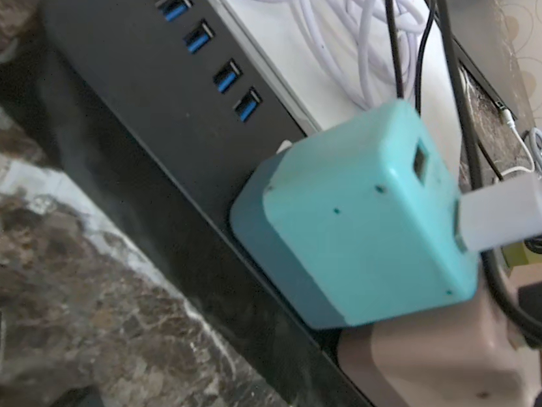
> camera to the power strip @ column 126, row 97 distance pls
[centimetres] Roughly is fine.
It's about 10 cm away.
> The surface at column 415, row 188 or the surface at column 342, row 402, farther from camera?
That would be the surface at column 342, row 402.
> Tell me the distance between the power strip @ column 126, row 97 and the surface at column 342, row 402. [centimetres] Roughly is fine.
Around 10 cm.
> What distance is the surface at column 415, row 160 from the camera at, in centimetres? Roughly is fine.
It's 9 cm away.
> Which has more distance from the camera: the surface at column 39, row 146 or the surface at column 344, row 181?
The surface at column 39, row 146, it's more distant.
